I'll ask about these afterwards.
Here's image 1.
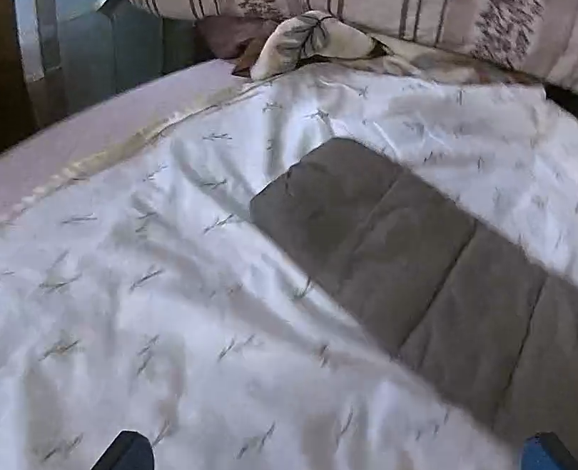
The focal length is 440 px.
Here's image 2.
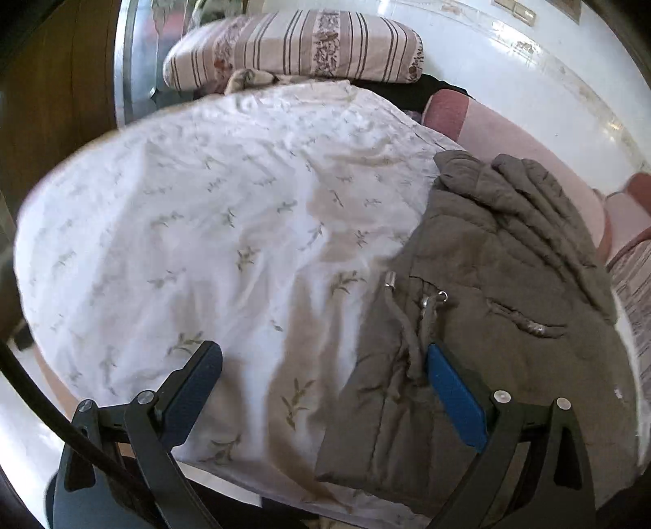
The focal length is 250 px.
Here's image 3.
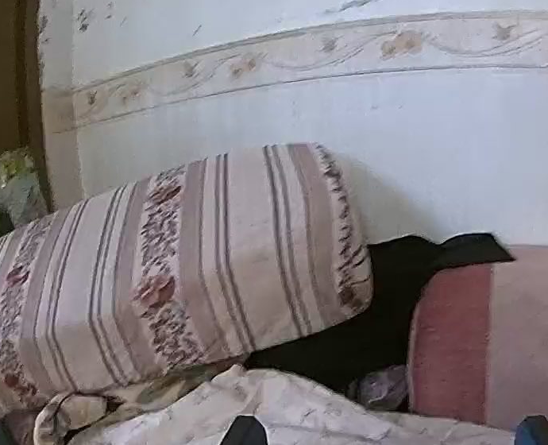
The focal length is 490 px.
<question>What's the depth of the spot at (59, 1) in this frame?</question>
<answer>The camera is 106.8cm from the spot at (59, 1).</answer>
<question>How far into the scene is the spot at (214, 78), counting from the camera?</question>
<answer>It's roughly 95.7cm from the lens.</answer>
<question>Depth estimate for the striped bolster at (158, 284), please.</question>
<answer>Depth: 63.5cm.</answer>
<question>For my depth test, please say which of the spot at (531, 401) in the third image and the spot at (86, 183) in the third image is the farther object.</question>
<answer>The spot at (86, 183) in the third image is farther.</answer>
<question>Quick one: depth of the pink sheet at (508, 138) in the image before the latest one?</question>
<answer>It's about 47.8cm away.</answer>
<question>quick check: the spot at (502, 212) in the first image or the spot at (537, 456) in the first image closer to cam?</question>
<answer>The spot at (537, 456) in the first image, it seems.</answer>
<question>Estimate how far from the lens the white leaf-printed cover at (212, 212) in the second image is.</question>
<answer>18.3cm.</answer>
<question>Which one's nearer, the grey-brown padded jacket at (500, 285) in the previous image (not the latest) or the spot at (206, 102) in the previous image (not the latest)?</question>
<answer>The grey-brown padded jacket at (500, 285) in the previous image (not the latest) is closer.</answer>
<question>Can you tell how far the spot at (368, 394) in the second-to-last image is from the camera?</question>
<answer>The camera is 10.4cm from the spot at (368, 394) in the second-to-last image.</answer>
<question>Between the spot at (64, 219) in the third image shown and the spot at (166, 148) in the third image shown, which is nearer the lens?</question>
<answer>The spot at (64, 219) in the third image shown, by the look of it.</answer>
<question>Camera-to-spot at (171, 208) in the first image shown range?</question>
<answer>Looks like 30.3cm.</answer>
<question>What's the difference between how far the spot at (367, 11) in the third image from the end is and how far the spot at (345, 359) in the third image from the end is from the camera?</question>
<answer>By about 20.6cm.</answer>
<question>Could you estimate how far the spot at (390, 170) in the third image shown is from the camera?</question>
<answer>Somewhere near 82.9cm.</answer>
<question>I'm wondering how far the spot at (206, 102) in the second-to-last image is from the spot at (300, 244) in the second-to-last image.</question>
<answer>It's about 49.0cm.</answer>
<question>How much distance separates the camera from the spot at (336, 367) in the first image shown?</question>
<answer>The camera is 24.5cm from the spot at (336, 367) in the first image shown.</answer>
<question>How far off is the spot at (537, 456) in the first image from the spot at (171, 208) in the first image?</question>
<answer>Around 27.1cm, point to point.</answer>
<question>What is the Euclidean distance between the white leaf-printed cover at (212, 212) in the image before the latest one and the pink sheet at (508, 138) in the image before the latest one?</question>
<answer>Estimated: 74.1cm.</answer>
